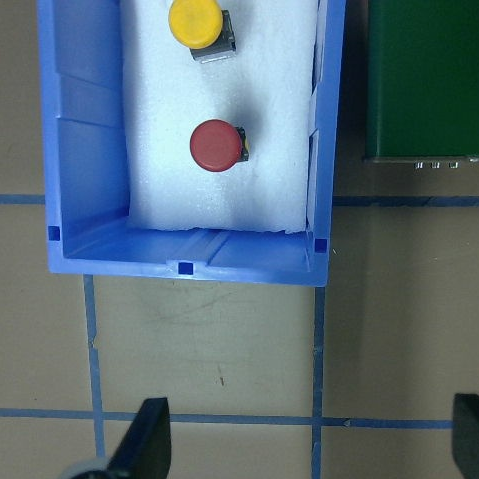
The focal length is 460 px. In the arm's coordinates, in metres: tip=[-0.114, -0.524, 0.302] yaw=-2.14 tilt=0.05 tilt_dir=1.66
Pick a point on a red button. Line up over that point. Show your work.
Red button: at (216, 144)
Spot straight below the gripper: (300, 290)
Gap right in the picture ≈ -0.059 m
Gap up in the picture ≈ 0.103 m
Picture right, in the arm's axes = (cos(yaw), sin(yaw)) = (cos(-2.14), sin(-2.14)) = (-0.539, -0.842)
Picture up, in the arm's axes = (-sin(yaw), cos(yaw)) = (0.842, -0.539)
Move = gap right × picture right + gap up × picture up = -0.059 × (-0.539, -0.842) + 0.103 × (0.842, -0.539) = (0.119, -0.006) m
New position = tip + move = (-0.114, -0.524) + (0.119, -0.006) = (0.005, -0.530) m
Length of the move = √(0.119² + (-0.006)²) = 0.119 m
Lined up already (within 0.02 m)? 0.119 ≥ 0.02, so no
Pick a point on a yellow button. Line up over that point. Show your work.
Yellow button: at (194, 19)
Spot straight below the gripper: (300, 290)
Gap right in the picture ≈ -0.069 m
Gap up in the picture ≈ 0.188 m
Picture right, in the arm's axes = (cos(yaw), sin(yaw)) = (cos(-2.14), sin(-2.14)) = (-0.539, -0.842)
Picture up, in the arm's axes = (-sin(yaw), cos(yaw)) = (0.842, -0.539)
Move = gap right × picture right + gap up × picture up = -0.069 × (-0.539, -0.842) + 0.188 × (0.842, -0.539) = (0.195, -0.043) m
New position = tip + move = (-0.114, -0.524) + (0.195, -0.043) = (0.081, -0.567) m
Length of the move = √(0.195² + (-0.043)²) = 0.200 m
Lined up already (within 0.02 m)? 0.200 ≥ 0.02, so no
